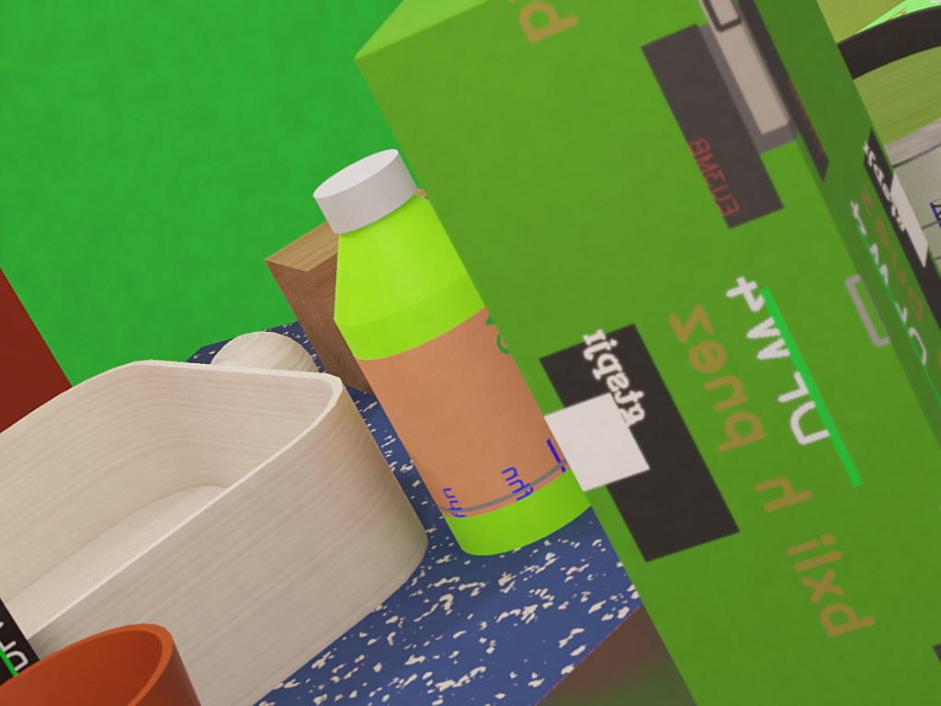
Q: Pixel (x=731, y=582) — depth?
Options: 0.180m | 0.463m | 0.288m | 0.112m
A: 0.463m
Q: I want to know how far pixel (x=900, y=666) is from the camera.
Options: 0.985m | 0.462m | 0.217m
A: 0.462m
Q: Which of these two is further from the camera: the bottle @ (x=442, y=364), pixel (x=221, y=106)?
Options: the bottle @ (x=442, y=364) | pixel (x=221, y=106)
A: pixel (x=221, y=106)
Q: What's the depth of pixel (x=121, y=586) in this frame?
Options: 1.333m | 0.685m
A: 0.685m
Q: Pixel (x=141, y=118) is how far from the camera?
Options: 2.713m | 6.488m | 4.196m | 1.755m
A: 4.196m
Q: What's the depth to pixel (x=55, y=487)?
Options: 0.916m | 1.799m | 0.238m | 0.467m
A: 0.916m
